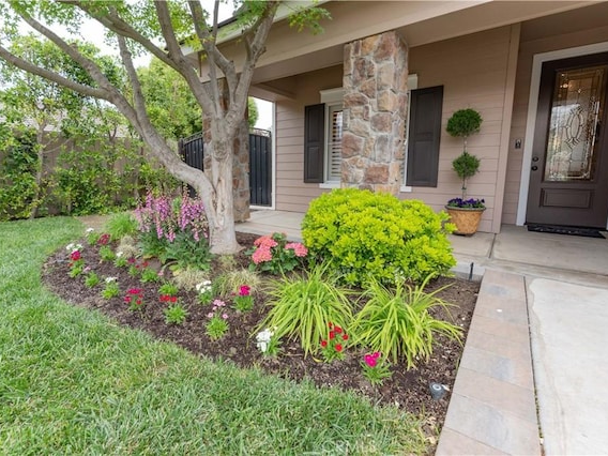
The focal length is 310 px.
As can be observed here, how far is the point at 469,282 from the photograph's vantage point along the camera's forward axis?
272 cm

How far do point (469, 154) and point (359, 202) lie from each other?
257 cm

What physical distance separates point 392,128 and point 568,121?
10.1 feet

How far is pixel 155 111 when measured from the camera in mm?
6913

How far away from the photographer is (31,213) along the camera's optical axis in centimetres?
565

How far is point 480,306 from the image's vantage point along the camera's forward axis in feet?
7.18

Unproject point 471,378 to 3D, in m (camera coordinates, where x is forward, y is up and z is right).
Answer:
(1.52, -0.73, 0.82)

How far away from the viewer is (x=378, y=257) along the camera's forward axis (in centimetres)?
240

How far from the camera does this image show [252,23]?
3.16 metres

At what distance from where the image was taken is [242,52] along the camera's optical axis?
410 cm

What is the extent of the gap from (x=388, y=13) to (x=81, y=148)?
614 centimetres

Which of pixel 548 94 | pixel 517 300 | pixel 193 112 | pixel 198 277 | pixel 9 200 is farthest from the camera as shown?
pixel 193 112

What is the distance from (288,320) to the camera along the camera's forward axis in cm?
195

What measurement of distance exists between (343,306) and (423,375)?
2.05ft

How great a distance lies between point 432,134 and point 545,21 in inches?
68.5

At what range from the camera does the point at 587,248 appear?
342cm

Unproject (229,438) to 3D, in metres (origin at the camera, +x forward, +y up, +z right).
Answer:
(1.23, -0.83, -0.29)

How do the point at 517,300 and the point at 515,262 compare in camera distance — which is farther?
the point at 515,262

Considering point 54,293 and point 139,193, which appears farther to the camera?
point 139,193

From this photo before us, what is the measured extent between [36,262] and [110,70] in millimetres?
4465

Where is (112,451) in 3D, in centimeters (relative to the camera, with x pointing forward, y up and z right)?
(119, -85, -72)

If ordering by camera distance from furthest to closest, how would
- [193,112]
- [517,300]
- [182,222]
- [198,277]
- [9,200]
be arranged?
[193,112]
[9,200]
[182,222]
[198,277]
[517,300]

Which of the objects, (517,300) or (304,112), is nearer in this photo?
(517,300)
